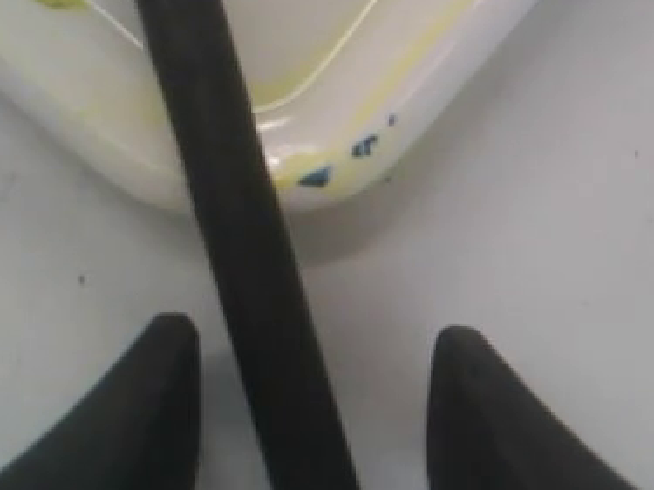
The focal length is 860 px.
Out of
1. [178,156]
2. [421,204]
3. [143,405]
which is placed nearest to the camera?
[143,405]

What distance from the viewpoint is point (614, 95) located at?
0.138 metres

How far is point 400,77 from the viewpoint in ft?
0.408

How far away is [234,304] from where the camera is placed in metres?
0.105

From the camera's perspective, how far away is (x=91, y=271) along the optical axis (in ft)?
0.426

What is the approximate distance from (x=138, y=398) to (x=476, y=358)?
0.042 m

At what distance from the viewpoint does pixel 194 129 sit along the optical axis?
0.106 m

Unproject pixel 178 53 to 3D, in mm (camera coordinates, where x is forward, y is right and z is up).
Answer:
(108, -19, 24)

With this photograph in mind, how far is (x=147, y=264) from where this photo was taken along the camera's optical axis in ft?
0.427

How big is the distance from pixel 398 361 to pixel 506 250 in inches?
0.94

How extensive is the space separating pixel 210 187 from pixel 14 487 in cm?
4.3

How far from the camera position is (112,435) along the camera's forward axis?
0.085m

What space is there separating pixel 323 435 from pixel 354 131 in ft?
0.142

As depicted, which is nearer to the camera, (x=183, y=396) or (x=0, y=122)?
(x=183, y=396)

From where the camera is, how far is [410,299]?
0.428ft

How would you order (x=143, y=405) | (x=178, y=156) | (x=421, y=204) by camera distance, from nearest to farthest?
(x=143, y=405), (x=178, y=156), (x=421, y=204)

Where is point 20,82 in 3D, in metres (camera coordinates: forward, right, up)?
(0.120, -0.043, 0.023)

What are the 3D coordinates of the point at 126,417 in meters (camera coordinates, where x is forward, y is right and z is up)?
(0.088, -0.020, -0.017)

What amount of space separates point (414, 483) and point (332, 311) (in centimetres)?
2.7

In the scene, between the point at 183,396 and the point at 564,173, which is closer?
the point at 183,396

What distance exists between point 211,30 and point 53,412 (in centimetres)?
5.9

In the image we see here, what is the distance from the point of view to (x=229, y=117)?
10.6 centimetres

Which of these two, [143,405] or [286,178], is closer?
[143,405]
